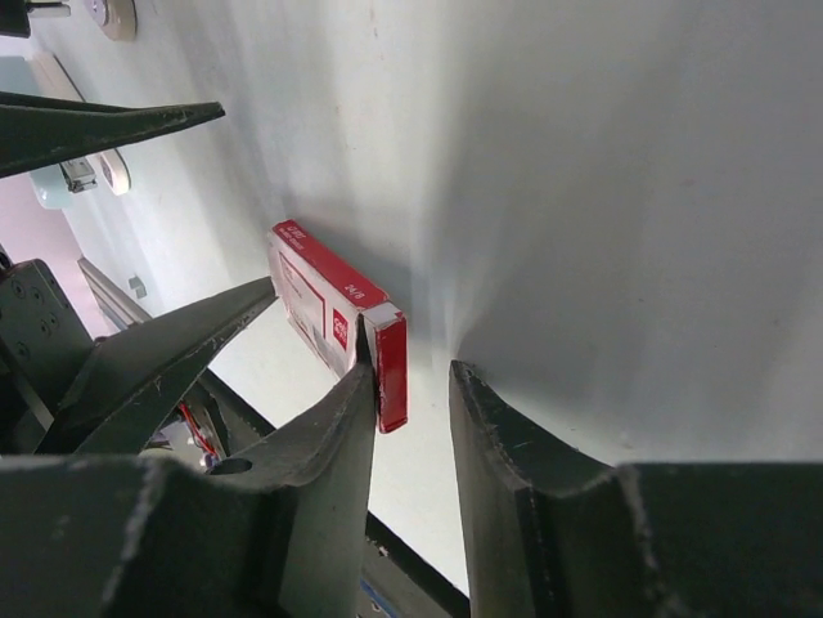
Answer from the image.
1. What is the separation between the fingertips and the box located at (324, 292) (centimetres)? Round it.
It's 4 centimetres.
